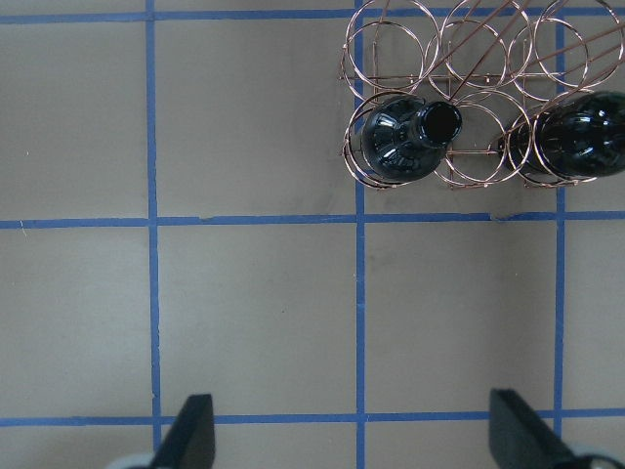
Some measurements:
[request] you're the gripper. is the bottle near [415, 126] less than 40 centimetres from your fingertips? Write 1 for yes and 0 for no.
[reply] 1
